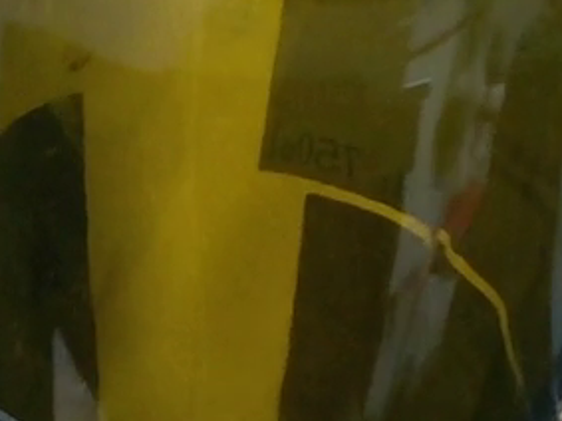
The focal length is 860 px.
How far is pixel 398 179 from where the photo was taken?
0.067 meters

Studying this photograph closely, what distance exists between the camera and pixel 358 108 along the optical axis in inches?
2.54

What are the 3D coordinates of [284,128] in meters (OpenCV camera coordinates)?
(0.000, -0.006, 0.064)

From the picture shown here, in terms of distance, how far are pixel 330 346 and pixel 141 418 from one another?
0.017 metres

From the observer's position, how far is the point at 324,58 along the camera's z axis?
0.063m

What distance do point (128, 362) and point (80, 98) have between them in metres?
0.022

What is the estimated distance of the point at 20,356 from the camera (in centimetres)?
7.3

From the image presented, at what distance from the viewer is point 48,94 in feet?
0.214

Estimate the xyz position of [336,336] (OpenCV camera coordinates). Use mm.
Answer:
(4, 10, 70)

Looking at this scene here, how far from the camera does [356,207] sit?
6.7cm

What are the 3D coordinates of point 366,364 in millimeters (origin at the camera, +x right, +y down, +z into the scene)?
(7, 13, 72)

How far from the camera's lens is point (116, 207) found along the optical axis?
0.067m

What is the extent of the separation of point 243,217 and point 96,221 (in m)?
0.012

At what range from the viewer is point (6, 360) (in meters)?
0.074

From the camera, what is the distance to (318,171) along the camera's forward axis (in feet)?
0.215
